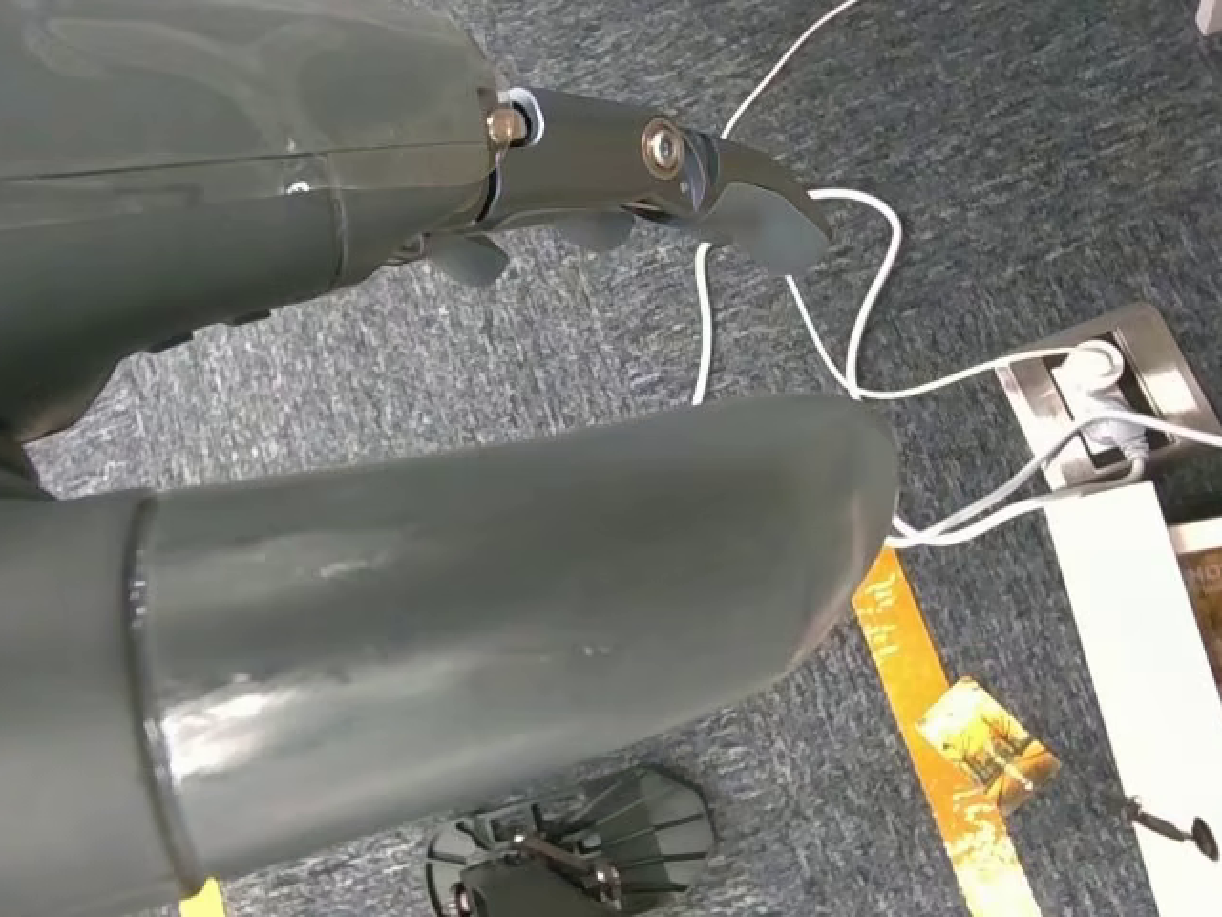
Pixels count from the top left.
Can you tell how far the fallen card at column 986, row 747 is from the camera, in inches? About 22.3 in.
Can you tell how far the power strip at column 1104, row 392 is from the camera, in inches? About 22.4 in.
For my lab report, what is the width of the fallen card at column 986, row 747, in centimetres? I'd say 5.2 cm.
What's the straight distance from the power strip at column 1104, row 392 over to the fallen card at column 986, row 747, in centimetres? I get 26.1 cm.
